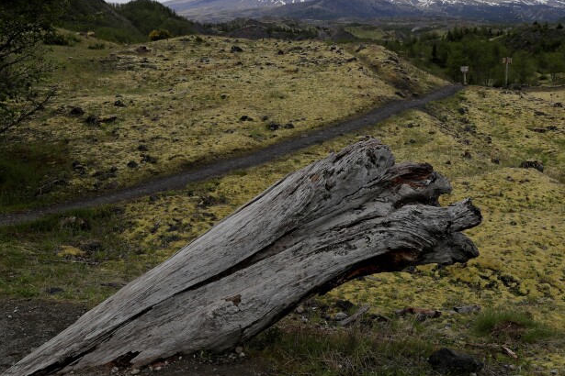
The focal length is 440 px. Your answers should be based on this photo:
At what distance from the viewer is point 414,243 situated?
930 cm

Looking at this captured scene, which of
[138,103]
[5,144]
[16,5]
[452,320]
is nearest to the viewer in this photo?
[452,320]

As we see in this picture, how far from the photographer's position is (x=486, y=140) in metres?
37.7

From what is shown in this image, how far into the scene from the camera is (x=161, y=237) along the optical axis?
20147 millimetres

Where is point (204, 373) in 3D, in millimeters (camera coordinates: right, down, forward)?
(-1399, 3411, 8451)

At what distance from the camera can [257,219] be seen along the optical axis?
1009cm

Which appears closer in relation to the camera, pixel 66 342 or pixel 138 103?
pixel 66 342

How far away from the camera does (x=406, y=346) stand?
10.1 m

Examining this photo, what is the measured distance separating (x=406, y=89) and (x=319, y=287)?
4413 cm

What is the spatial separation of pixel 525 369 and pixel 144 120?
30.0 meters

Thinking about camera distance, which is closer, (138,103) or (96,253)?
(96,253)

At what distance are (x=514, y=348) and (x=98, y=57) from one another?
50569 mm

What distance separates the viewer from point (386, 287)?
15.8 meters

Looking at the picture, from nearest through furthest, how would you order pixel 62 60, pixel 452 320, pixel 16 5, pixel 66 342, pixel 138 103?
pixel 66 342 < pixel 452 320 < pixel 16 5 < pixel 138 103 < pixel 62 60

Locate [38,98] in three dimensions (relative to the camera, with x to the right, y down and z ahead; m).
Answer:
(-18.56, -6.96, 35.40)

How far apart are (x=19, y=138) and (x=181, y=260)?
23.2 m

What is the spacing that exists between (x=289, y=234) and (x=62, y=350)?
4.93m

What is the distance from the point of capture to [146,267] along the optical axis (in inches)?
686

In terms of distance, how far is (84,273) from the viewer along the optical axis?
52.4ft

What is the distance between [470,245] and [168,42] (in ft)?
189

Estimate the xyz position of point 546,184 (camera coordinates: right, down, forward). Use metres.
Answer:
(15.83, -0.18, 24.68)

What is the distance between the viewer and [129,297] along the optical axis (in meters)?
9.94

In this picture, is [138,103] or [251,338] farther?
[138,103]
